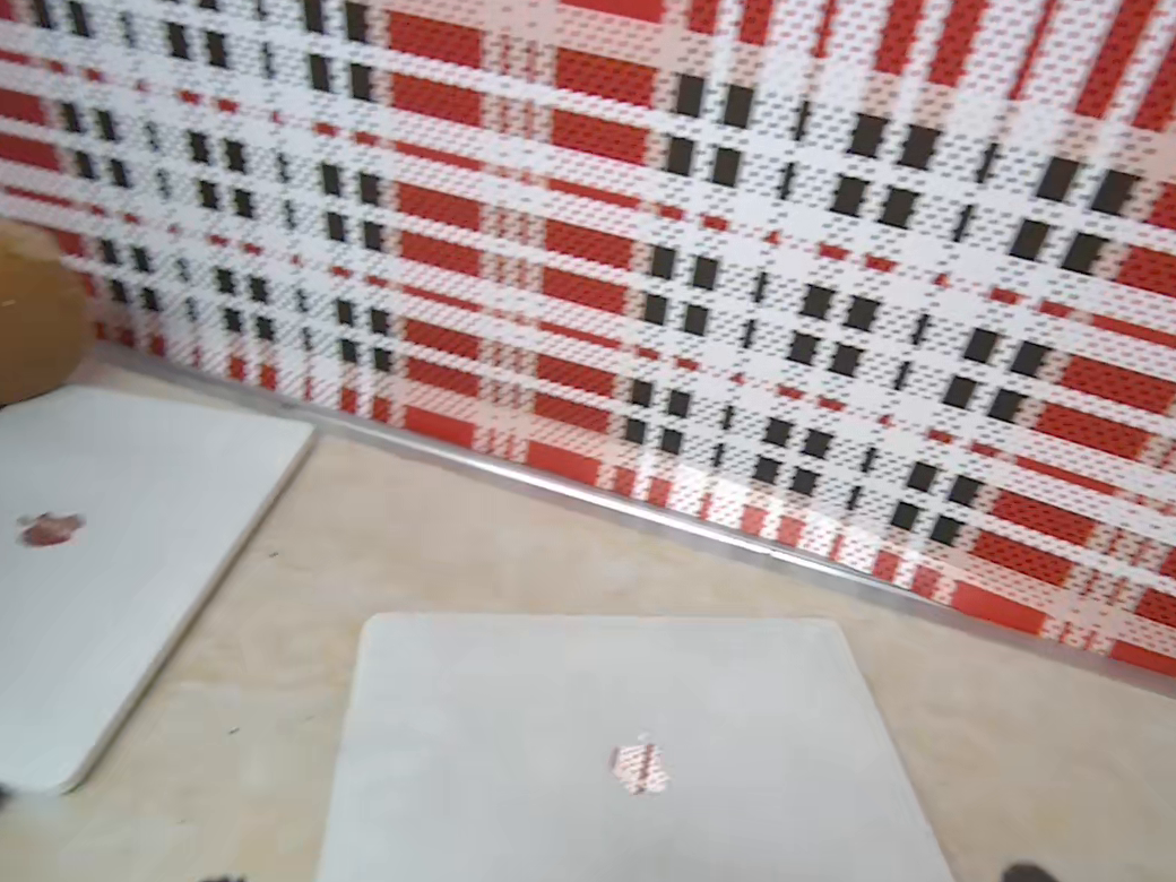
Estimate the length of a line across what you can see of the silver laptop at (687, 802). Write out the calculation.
Actual span ~ 30.8 cm
Edges: (327, 830), (909, 786)
Span in pixels = sqrt((909 - 327)**2 + (830 - 786)**2) = 584 px
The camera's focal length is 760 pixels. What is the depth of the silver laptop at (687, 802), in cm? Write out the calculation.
Distance = focal length * actual span / span in pixels = 760 * 30.8 / 584 = 40.1 cm
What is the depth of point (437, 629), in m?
0.466
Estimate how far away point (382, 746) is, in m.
0.396
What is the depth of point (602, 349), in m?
0.577
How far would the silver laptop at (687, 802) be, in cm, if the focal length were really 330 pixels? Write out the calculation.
Distance = focal length * actual span / span in pixels = 330 * 30.8 / 584 = 17.4 cm
